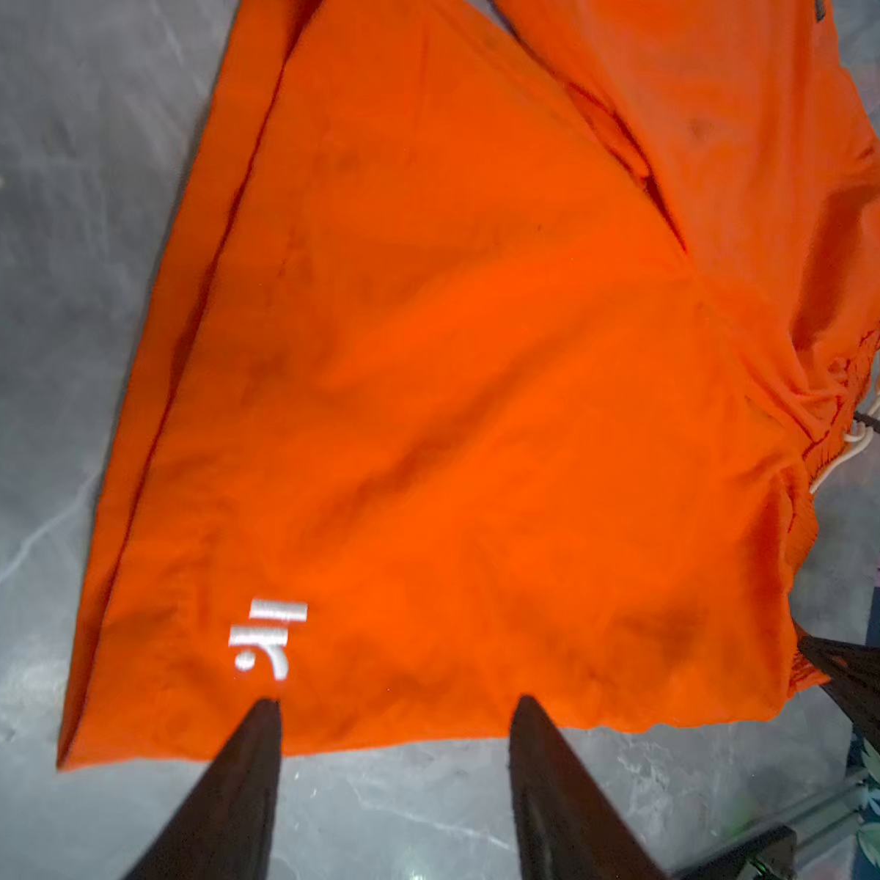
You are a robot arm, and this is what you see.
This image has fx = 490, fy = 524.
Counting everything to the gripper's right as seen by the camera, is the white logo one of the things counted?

no

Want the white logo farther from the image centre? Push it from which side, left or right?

right

